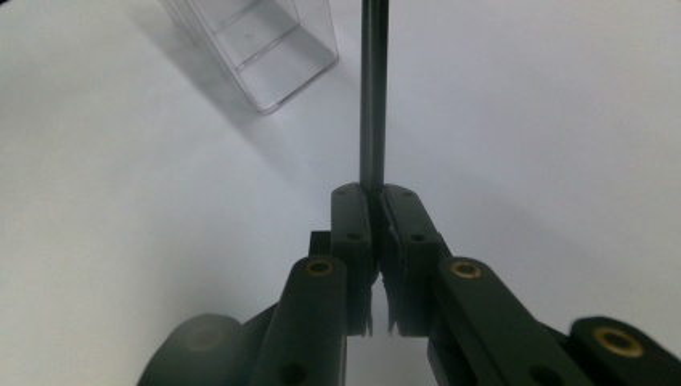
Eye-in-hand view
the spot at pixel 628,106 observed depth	0.160 m
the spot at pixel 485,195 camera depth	0.155 m
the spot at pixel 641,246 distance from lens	0.136 m
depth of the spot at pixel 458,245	0.148 m
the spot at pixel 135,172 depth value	0.194 m
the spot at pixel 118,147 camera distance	0.205 m
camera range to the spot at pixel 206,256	0.166 m
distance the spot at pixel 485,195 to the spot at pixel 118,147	0.204 m
